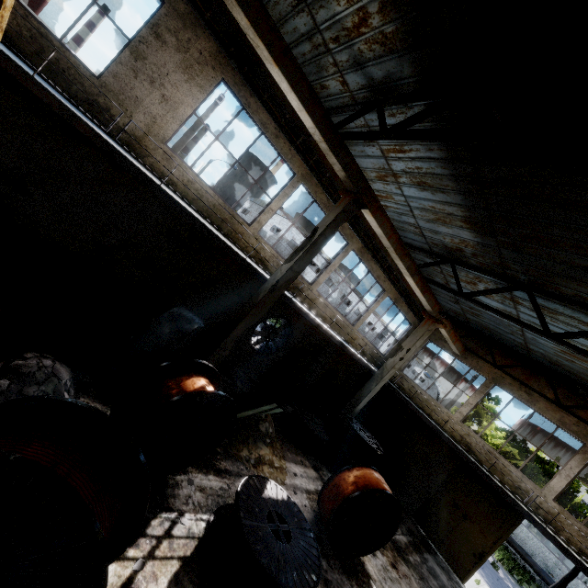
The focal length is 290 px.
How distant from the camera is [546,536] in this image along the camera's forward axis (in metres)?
9.66

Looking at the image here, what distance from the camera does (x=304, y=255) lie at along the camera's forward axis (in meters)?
8.98

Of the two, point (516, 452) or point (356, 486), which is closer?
point (356, 486)

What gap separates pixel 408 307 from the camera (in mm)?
17375

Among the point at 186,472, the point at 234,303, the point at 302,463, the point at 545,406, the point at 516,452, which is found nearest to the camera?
the point at 186,472

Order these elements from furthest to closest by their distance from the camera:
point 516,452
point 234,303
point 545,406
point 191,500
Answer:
point 516,452, point 545,406, point 234,303, point 191,500

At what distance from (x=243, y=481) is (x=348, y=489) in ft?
11.1

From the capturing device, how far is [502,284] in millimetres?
10852

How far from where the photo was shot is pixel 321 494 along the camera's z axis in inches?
322

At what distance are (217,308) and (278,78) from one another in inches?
314

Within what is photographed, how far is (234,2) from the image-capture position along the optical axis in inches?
230

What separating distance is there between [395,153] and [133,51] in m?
7.72

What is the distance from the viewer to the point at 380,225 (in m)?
9.83

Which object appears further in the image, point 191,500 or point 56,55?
point 56,55

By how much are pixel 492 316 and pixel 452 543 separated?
401 inches

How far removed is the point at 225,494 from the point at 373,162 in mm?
10738

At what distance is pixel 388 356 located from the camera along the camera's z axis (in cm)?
1864

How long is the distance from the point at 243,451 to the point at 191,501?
8.85ft

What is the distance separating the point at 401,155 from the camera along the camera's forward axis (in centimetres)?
898

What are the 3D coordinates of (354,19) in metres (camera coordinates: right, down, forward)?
(1.31, -5.96, 6.39)

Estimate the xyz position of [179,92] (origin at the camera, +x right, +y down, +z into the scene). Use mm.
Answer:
(-3280, -5782, 8430)

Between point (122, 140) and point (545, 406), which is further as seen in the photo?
point (545, 406)

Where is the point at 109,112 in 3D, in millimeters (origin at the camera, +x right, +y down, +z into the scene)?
(-4978, -4904, 7945)
